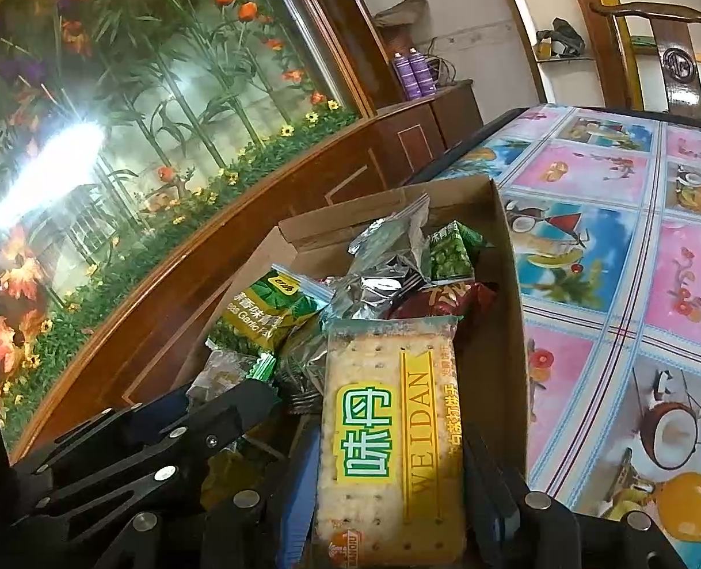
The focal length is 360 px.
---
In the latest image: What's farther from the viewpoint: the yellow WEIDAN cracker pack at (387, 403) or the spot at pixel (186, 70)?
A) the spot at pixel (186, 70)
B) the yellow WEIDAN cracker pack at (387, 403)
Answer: A
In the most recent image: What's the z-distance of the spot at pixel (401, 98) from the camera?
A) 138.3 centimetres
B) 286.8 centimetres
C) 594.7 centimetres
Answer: A
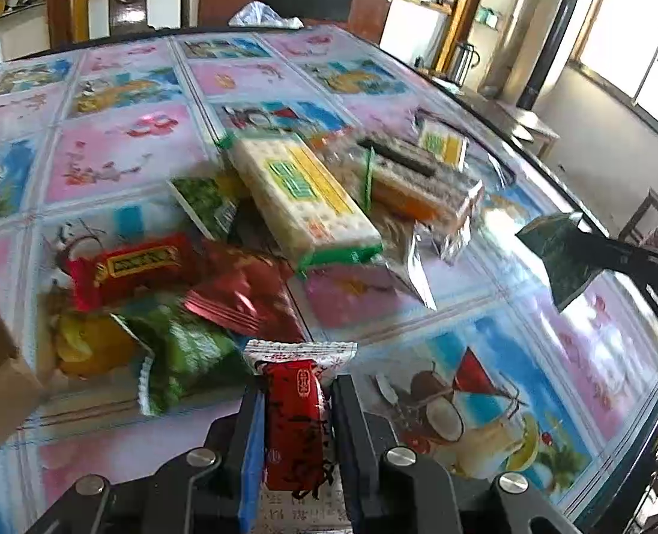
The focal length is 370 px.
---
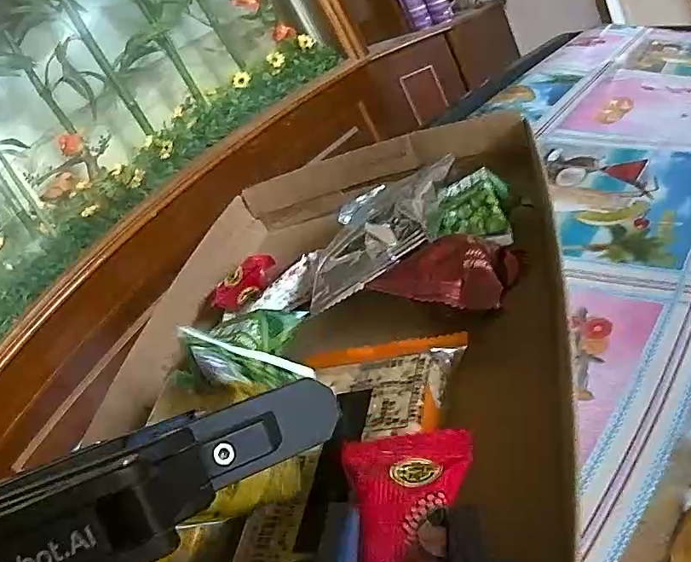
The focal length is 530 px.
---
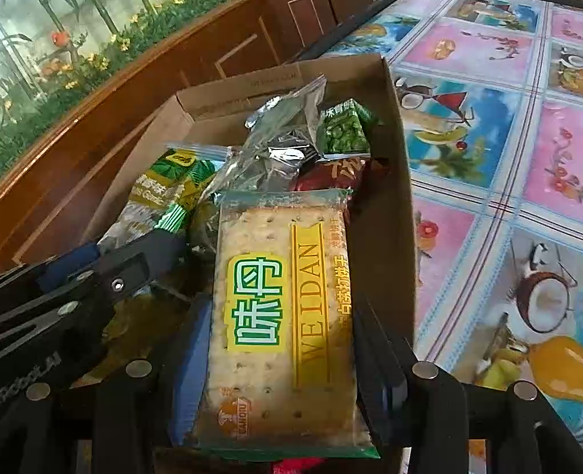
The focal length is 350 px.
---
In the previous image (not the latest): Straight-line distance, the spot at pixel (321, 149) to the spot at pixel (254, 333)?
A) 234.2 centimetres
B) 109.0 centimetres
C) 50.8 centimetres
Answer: B
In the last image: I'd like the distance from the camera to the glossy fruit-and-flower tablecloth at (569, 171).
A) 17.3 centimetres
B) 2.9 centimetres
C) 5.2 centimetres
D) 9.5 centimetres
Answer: A
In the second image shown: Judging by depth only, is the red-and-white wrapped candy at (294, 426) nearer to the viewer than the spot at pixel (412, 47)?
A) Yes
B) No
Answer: A
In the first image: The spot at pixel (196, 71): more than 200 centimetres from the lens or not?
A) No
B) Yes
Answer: A
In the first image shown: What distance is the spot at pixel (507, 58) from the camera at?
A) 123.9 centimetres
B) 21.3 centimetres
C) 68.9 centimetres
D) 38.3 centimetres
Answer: A
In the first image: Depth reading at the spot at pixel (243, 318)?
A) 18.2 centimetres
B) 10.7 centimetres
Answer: A
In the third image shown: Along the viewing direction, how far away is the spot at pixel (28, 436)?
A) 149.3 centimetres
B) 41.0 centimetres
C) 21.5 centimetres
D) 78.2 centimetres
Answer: D
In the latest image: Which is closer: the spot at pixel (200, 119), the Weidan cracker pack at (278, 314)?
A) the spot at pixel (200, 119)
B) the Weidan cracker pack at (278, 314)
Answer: B
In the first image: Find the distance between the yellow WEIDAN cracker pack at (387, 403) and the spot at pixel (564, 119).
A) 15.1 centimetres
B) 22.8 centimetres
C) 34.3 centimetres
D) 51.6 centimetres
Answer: D
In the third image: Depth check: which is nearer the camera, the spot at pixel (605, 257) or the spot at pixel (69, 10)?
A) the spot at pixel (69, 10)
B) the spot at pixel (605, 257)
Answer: B
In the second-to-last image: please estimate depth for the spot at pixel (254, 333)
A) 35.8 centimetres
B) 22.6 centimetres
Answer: B
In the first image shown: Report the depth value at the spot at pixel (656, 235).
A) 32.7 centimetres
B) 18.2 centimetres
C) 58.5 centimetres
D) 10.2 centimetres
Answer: B
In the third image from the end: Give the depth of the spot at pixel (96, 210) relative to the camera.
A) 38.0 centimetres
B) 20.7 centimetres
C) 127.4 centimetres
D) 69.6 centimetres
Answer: B
